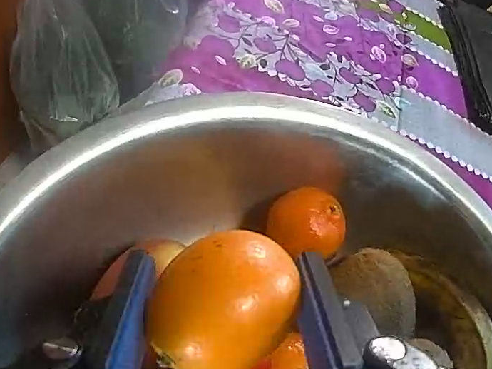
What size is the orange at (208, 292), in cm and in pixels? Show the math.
Physical size ≈ 3.3 cm
Edges: (171, 260), (274, 349)
Size in the image = √((274 − 171)² + (349 − 260)²) = 136 px
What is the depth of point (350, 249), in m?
0.23
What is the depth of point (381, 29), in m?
0.40
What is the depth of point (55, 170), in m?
0.17
